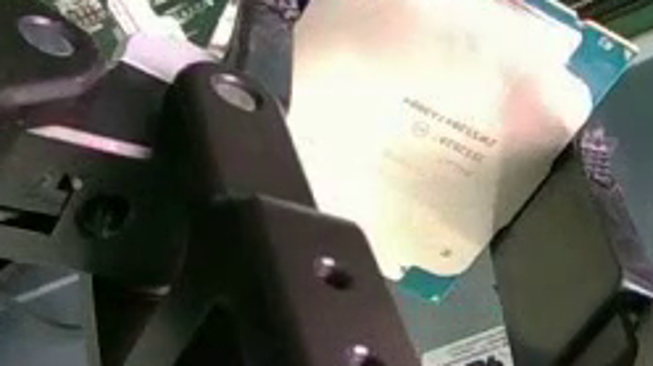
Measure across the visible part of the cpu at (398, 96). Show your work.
Physical span ≈ 4.2 cm
Edges: (294, 36), (540, 179)
Apparent span = √((540 − 294)² + (179 − 36)²) = 285 px
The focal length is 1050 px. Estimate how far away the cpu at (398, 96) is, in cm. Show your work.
Distance from the camera = focal length × physical span ÷ apparent span = 1050 × 4.2 ÷ 285 = 15.5 cm
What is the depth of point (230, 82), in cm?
11.5
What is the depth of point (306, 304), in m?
0.082
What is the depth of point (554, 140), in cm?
14.8
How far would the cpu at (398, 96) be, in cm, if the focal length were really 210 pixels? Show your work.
Distance from the camera = focal length × physical span ÷ apparent span = 210 × 4.2 ÷ 285 = 3.1 cm
